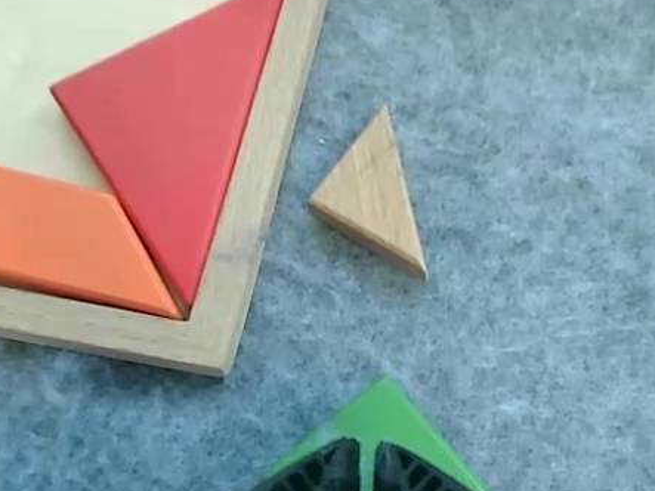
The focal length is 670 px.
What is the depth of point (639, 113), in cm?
18.3
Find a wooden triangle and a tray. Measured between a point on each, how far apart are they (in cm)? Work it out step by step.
Wooden triangle: pixel (371, 198), depth ≈ 16.1 cm
Tray: pixel (253, 255), depth ≈ 15.7 cm
Gap in the image plane ≈ 3.1 cm
Depth gap = 16.1 − 15.7 = 0.4 cm
Total distance = √(gap in the image plane² + depth gap²) = √(3.1² + 0.4²) = 3.1 cm
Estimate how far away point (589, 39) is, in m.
0.190
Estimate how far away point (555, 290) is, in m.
0.166
